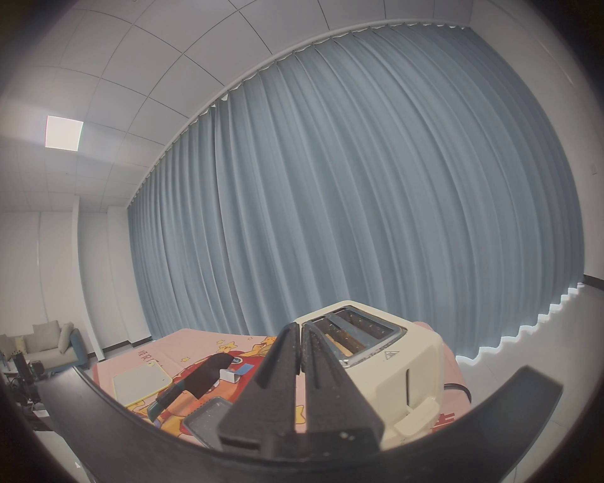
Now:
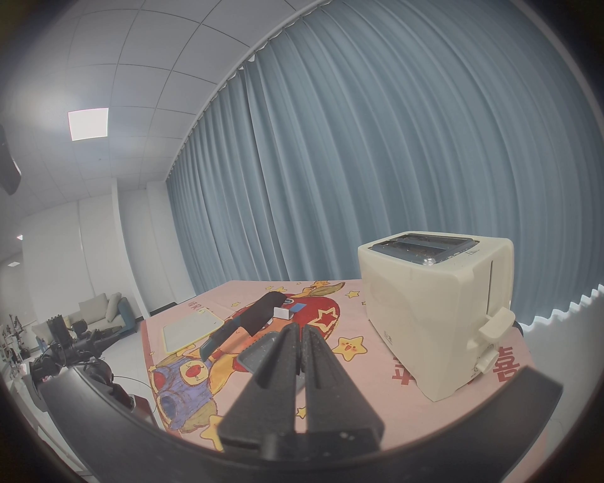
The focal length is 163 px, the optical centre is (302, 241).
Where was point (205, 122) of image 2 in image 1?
[173, 154]
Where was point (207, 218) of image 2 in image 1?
[164, 254]
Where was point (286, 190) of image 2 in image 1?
[243, 234]
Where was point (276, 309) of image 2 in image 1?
[221, 372]
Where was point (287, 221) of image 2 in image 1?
[244, 265]
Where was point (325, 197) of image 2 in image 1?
[281, 244]
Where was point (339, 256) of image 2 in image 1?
[296, 302]
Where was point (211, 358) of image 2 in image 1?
[160, 417]
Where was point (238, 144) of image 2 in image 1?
[200, 183]
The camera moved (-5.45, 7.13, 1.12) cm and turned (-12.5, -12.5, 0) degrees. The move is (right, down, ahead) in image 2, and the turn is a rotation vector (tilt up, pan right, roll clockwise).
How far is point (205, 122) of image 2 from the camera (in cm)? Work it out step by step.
In image 1: (173, 154)
Lens distortion: too large to triangulate
Depth by eye ≈ 164.9 cm
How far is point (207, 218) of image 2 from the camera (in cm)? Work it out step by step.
In image 1: (164, 254)
Lens distortion: too large to triangulate
Depth by eye ≈ 200.8 cm
